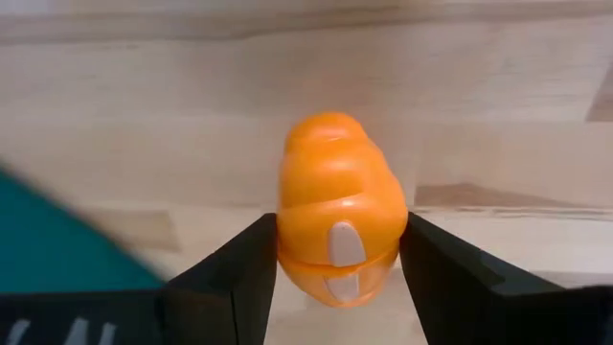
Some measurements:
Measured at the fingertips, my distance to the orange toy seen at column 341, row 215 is 2.4 cm.
